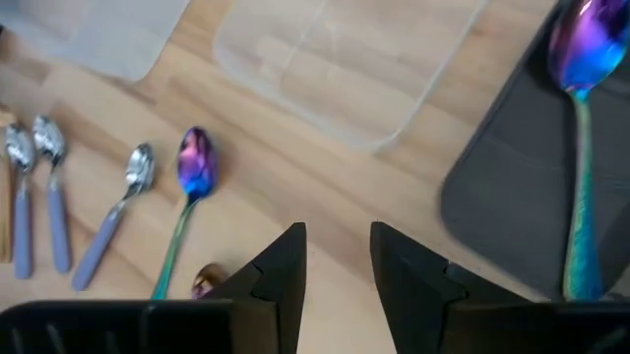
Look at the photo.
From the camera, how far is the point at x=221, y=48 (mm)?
303 mm
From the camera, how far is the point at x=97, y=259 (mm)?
310 mm
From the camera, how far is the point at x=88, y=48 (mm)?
348 mm
